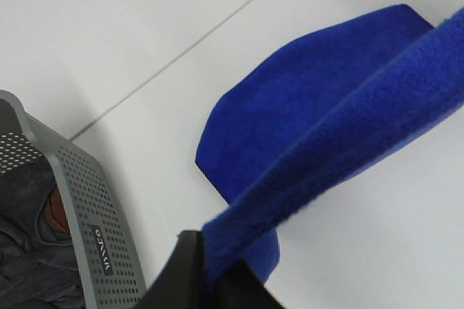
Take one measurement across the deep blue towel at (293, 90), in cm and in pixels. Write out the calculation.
True size ≈ 32.2 cm
Endpoints: (202, 170), (391, 6)
Apparent size = √((391 − 202)² + (170 − 6)²) = 250 px
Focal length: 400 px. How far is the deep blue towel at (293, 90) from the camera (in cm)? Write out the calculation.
Distance = focal length × true size / apparent size = 400 × 32.2 / 250 = 51.5 cm
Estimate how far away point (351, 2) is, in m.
0.56
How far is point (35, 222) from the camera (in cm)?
51.4
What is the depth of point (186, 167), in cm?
55.9
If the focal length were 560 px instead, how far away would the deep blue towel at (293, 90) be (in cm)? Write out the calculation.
Distance = focal length × true size / apparent size = 560 × 32.2 / 250 = 72.1 cm
